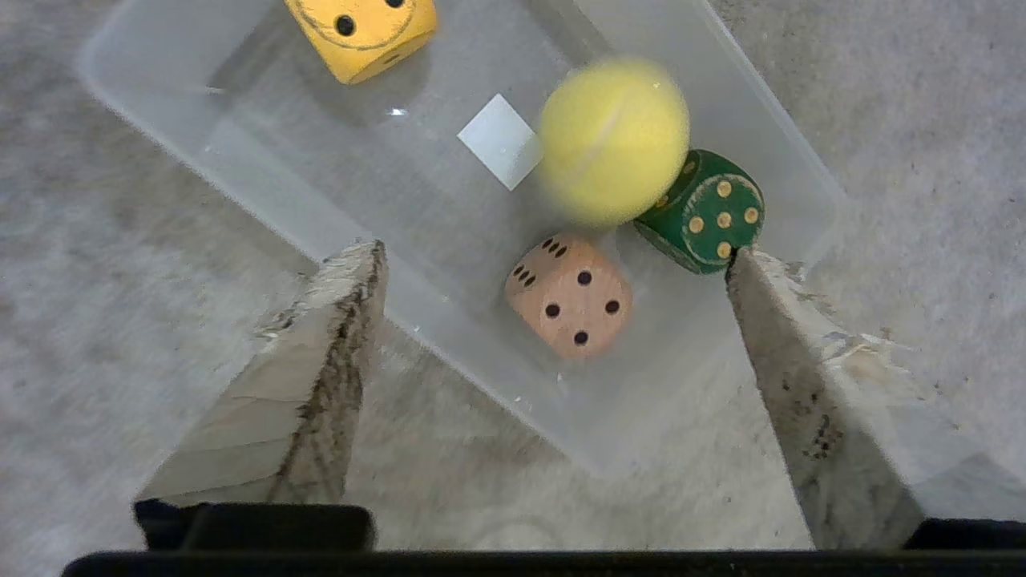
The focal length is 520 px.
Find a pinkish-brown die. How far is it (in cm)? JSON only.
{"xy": [567, 289], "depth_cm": 25.5}
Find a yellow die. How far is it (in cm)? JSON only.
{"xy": [365, 33], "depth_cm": 20.9}
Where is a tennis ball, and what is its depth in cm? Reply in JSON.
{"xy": [614, 183], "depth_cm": 24.2}
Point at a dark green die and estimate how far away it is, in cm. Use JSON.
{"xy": [703, 221], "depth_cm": 26.3}
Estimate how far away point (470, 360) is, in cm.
24.7
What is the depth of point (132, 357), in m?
0.261
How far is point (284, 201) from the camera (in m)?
0.230
